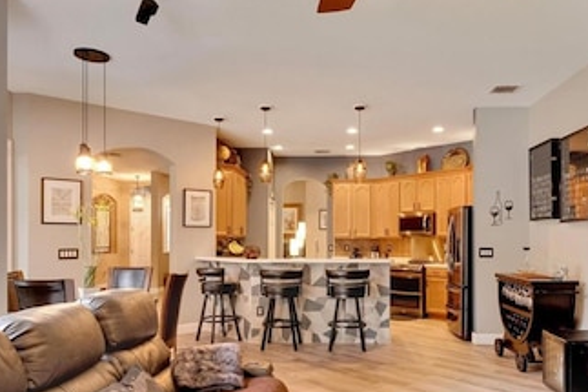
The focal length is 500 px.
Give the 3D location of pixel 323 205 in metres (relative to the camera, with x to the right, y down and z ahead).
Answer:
(0.65, 0.22, 10.62)

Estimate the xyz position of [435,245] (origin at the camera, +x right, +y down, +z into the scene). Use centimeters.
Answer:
(246, 86, 837)

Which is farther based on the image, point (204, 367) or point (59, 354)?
point (204, 367)

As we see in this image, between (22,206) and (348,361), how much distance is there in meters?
3.88

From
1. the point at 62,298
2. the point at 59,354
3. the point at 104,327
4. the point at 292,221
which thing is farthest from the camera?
the point at 292,221

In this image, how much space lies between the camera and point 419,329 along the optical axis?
678cm

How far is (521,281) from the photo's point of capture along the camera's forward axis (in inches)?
187

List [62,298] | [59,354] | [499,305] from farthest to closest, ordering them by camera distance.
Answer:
[499,305]
[62,298]
[59,354]

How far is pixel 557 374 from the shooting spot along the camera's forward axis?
12.9ft

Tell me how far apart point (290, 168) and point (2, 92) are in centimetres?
675

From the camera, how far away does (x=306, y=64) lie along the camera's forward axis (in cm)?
452

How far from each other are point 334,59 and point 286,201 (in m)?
6.48

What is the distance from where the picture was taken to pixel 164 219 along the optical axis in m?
9.23

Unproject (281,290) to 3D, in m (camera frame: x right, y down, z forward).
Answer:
(-0.13, 1.08, 5.58)

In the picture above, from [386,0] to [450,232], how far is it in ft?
13.6

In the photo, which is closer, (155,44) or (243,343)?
(155,44)

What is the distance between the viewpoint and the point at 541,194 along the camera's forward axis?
5.27 metres

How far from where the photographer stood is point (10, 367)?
5.78ft

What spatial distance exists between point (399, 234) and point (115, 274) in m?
5.14

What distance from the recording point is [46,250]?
562cm

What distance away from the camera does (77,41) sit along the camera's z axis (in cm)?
410

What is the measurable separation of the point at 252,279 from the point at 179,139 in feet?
7.06

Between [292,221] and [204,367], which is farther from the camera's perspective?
[292,221]
